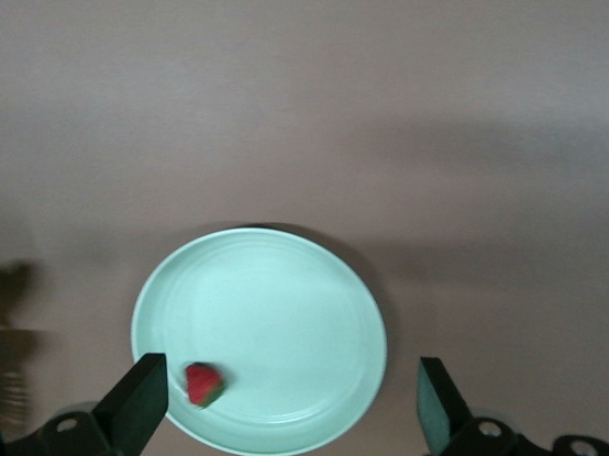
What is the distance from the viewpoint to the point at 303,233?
0.33m

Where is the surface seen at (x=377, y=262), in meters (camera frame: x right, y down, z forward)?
(0.058, 0.027, 0.334)

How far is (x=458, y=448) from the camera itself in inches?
3.81

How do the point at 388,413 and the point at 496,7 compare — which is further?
the point at 388,413

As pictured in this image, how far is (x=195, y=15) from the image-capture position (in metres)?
0.30

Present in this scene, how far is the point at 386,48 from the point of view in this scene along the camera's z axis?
0.29 meters

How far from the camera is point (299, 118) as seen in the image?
12.28 inches

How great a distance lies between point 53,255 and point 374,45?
0.993 feet

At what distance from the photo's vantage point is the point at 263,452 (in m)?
0.36

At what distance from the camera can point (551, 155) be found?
30.3cm

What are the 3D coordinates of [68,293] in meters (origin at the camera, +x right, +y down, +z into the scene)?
(-0.197, 0.055, 0.363)

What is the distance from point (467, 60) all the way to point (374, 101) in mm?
71

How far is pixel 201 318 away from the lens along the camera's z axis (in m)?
0.35

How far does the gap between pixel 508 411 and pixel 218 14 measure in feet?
1.29

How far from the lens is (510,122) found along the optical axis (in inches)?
11.81

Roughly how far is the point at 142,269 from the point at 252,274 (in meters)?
0.09

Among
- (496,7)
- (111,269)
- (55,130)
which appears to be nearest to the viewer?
(496,7)

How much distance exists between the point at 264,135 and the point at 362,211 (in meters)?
0.09

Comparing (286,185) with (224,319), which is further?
(224,319)

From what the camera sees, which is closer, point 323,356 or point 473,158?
point 473,158

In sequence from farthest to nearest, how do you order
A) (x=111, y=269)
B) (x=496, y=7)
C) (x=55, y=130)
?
(x=111, y=269) → (x=55, y=130) → (x=496, y=7)

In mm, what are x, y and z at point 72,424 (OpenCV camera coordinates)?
(-57, 48, 107)

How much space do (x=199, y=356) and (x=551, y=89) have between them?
0.34m
